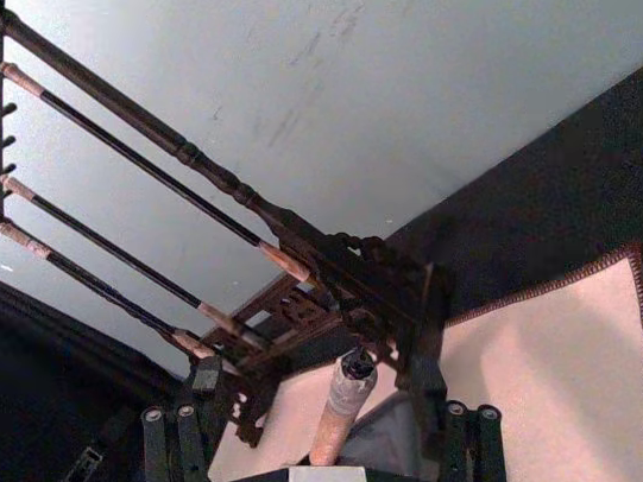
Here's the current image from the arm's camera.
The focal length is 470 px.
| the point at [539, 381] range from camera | 232 millimeters. |
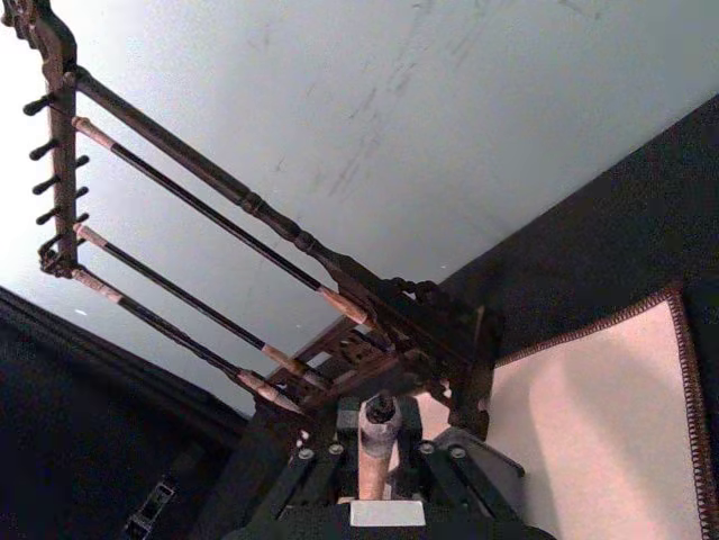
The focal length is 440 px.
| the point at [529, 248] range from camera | 372 millimeters. |
